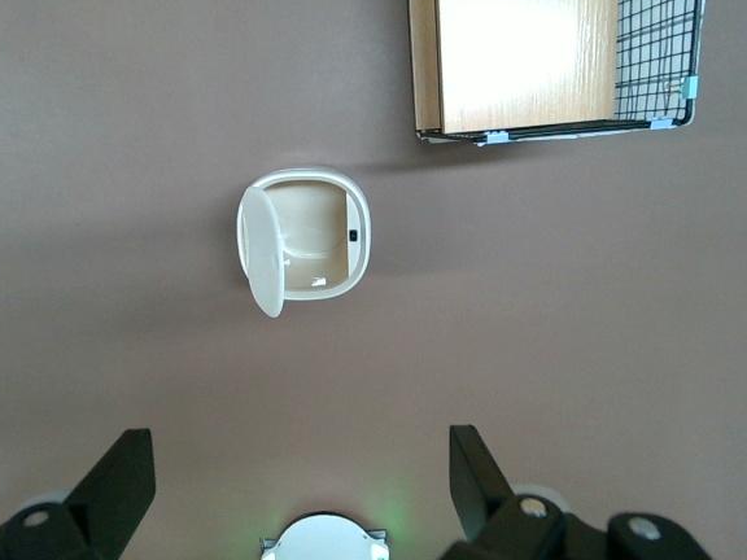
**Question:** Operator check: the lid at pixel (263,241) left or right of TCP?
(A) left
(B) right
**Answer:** A

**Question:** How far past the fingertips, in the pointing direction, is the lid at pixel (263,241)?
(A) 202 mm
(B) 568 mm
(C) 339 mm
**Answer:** C

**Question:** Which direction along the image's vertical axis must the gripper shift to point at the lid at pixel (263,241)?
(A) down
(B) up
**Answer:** B

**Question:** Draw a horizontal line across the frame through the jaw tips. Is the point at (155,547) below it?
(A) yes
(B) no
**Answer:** A

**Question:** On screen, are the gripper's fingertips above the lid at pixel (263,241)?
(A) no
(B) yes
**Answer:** A

